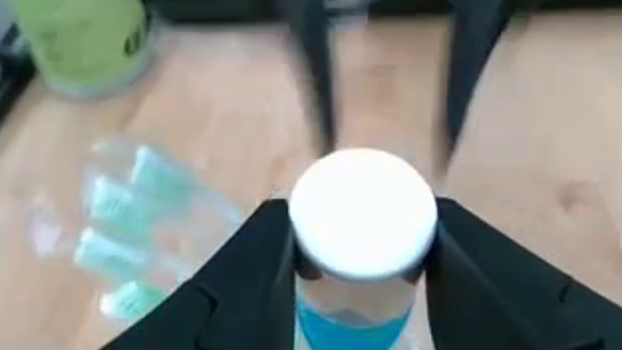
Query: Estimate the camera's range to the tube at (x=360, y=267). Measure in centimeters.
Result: Around 9.5 centimeters
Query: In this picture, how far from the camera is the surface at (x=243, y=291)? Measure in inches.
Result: Around 2.9 inches
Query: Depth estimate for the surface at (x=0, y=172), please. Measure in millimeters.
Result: Around 524 millimeters
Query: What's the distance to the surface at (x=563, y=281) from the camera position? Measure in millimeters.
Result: Around 77 millimeters
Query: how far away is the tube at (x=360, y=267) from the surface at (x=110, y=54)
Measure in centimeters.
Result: Around 50.5 centimeters
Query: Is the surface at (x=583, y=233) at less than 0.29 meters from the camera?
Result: No
